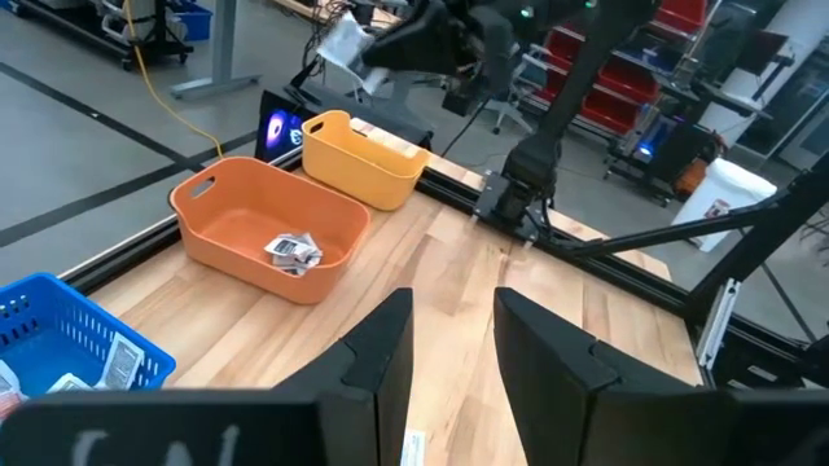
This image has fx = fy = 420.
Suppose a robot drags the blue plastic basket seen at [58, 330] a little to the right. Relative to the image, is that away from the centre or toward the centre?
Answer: toward the centre
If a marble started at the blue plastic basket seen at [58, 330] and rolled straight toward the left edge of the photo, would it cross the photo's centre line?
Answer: no
